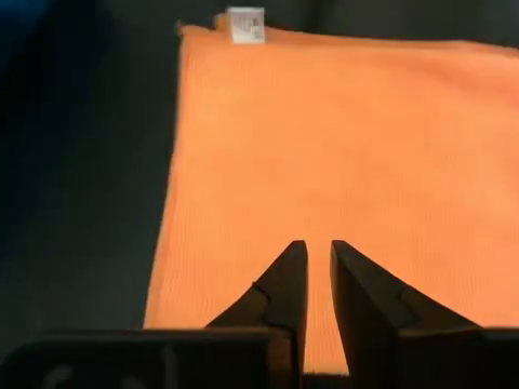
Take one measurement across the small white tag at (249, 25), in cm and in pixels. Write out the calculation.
Actual size: about 2.3 cm
Opposite edges: (230, 25), (264, 25)
Size in the image = 264 - 230 = 34 px
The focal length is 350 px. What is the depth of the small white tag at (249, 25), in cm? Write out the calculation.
Depth = focal length * actual size / size in the image = 350 * 2.3 / 34 = 23.7 cm
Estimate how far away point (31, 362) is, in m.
0.04
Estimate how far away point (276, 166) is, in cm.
19.9
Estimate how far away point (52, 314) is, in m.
0.16
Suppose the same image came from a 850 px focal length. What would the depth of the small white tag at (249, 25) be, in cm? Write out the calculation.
Depth = focal length * actual size / size in the image = 850 * 2.3 / 34 = 57.5 cm
